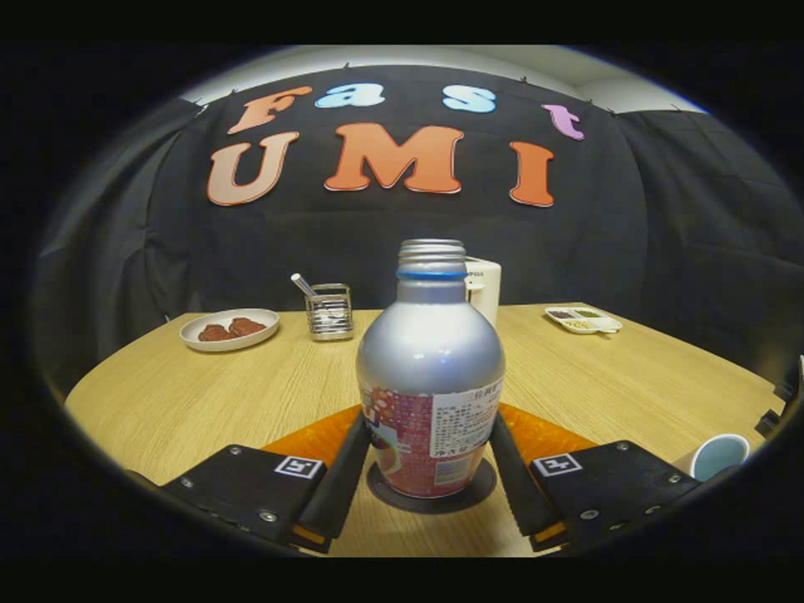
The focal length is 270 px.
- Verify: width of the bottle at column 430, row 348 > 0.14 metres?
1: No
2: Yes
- 1
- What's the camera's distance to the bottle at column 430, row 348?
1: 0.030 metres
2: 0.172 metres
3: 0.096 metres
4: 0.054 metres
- 3
